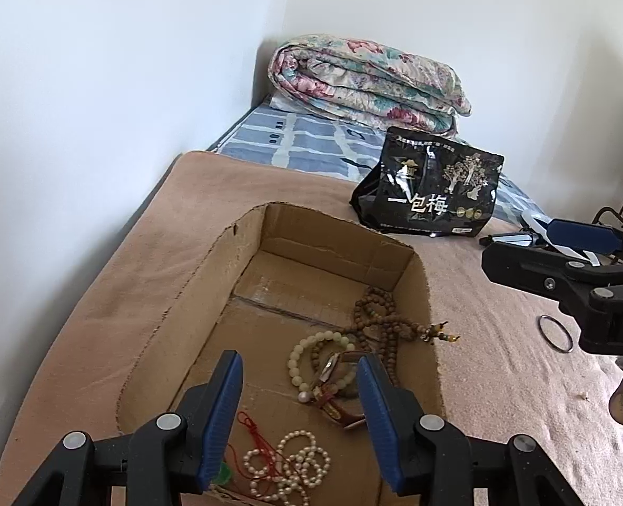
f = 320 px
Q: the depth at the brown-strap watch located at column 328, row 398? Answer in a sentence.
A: The brown-strap watch located at column 328, row 398 sits 22 cm from the camera.
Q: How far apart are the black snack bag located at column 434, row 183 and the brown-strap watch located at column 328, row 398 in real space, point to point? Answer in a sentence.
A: Between the black snack bag located at column 434, row 183 and the brown-strap watch located at column 328, row 398, the distance is 35 cm.
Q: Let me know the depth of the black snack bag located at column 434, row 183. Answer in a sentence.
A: Relative to the camera, the black snack bag located at column 434, row 183 sits at a depth of 44 cm.
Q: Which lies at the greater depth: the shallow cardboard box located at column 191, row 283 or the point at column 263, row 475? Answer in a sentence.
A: For the shallow cardboard box located at column 191, row 283 versus the point at column 263, row 475, the deeper object is the shallow cardboard box located at column 191, row 283.
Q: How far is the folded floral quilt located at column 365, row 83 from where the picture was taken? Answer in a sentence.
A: Seen from the camera, the folded floral quilt located at column 365, row 83 lies at a depth of 101 cm.
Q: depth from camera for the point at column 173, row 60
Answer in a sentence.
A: Looking through the camera, the point at column 173, row 60 is about 37 cm away.
